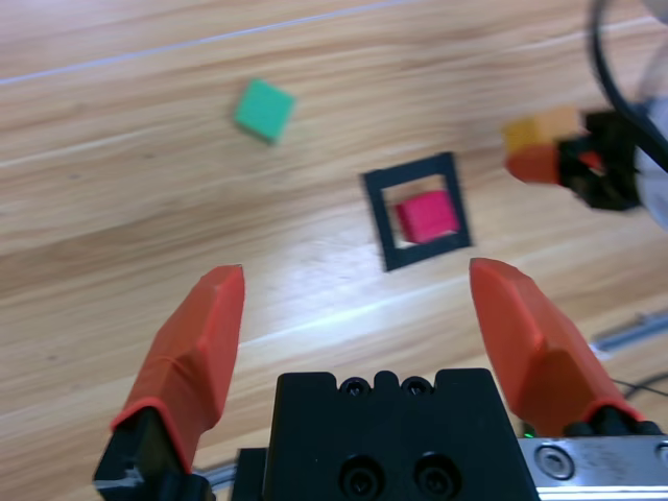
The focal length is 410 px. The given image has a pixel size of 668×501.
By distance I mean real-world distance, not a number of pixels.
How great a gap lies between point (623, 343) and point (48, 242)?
602 mm

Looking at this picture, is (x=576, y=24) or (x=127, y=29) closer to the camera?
(x=127, y=29)

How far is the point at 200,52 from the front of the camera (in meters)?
0.375

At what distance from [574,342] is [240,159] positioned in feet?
1.140

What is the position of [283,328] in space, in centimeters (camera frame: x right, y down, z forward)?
(-4.9, 7.4, 40.8)

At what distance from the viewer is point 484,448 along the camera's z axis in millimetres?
65

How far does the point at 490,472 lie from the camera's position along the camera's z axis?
6.2 centimetres

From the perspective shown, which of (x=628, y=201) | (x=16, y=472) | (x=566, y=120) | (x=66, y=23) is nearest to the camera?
(x=628, y=201)

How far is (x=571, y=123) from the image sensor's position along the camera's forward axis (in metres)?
0.314

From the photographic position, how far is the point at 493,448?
2.56 inches

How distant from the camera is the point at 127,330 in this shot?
384mm

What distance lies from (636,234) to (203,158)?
0.481m

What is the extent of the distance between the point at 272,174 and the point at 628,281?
1.379ft

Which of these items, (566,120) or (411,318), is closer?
(566,120)

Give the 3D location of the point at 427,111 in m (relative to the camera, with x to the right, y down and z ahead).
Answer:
(0.095, -0.144, 0.413)

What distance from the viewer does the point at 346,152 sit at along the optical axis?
404 millimetres

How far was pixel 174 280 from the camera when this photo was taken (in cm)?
38.8

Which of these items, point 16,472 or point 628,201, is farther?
point 16,472

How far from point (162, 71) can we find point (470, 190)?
0.320 meters

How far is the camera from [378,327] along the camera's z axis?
0.424 meters

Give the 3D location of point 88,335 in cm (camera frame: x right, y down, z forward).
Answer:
(-22.8, 7.6, 37.9)

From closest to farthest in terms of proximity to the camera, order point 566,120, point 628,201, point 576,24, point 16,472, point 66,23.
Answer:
point 628,201, point 566,120, point 66,23, point 16,472, point 576,24

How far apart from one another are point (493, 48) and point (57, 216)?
1.484ft
